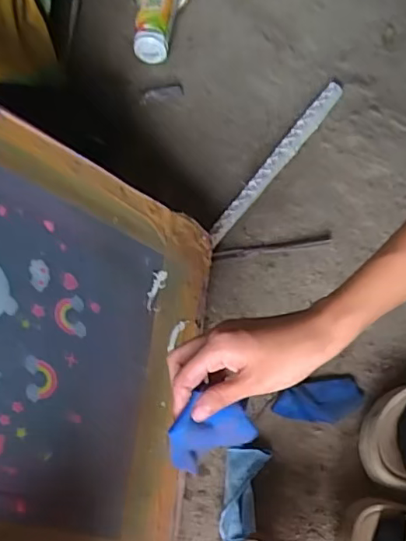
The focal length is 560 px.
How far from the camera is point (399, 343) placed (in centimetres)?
55.8

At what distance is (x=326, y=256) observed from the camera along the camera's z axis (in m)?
0.616

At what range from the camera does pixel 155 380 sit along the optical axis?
480 millimetres

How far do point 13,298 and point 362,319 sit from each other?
0.255 metres

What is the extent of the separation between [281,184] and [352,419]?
0.931ft

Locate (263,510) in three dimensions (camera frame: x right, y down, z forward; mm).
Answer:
(55, 217, 473)

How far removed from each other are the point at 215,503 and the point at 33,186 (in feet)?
1.040

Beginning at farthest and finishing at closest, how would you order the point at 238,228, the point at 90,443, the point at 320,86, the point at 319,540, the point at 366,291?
the point at 320,86 > the point at 238,228 > the point at 319,540 > the point at 90,443 > the point at 366,291

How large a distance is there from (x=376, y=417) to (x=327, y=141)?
0.352 m

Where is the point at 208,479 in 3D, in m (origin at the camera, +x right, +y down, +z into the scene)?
(0.005, 0.195, 0.493)

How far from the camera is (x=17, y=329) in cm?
41.8

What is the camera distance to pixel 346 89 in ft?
2.401

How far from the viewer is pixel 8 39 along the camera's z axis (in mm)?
650

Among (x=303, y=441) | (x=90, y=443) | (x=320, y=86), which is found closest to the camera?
(x=90, y=443)

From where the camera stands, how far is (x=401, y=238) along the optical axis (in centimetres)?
35.9

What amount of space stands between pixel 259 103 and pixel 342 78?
0.109 metres

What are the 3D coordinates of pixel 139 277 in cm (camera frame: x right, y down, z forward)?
(-5.7, 0.8, 51.2)

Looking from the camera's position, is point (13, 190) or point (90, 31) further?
point (90, 31)

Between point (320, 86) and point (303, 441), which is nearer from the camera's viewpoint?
point (303, 441)

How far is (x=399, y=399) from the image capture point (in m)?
0.499

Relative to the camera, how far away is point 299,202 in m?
0.657

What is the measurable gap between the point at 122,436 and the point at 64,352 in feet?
0.270
